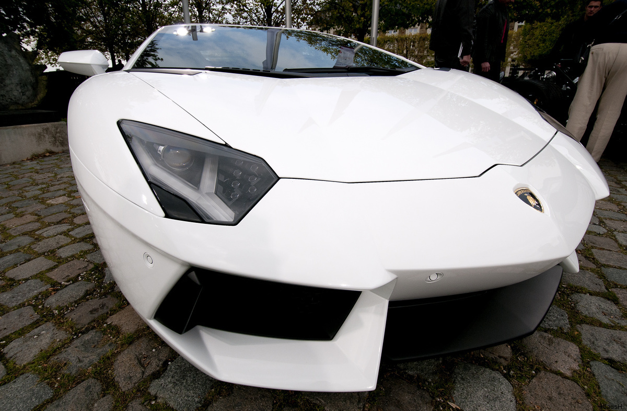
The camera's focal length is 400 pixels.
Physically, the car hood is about 1.4 m in length.
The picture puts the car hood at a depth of 1.3 m.
